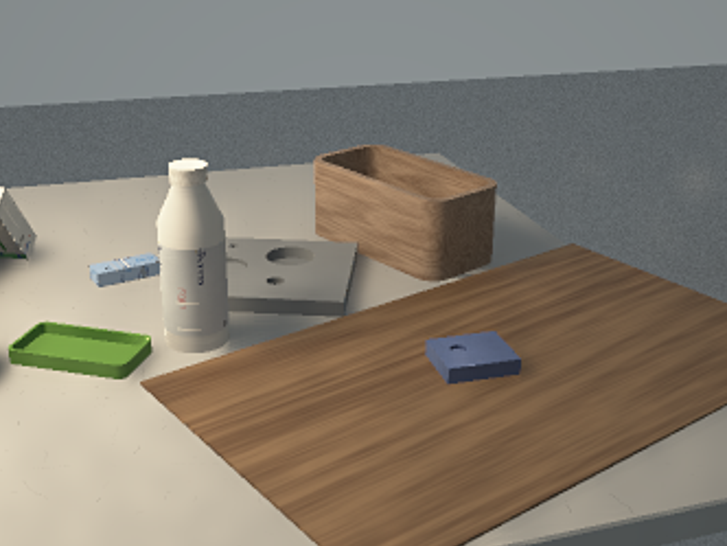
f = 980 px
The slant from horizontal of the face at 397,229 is 90°.
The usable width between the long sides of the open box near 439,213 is 0.084m.
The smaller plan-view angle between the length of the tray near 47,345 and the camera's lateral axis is 14°.
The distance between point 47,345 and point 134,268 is 0.148m.
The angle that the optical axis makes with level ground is 23°.
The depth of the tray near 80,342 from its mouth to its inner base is 0.010m.
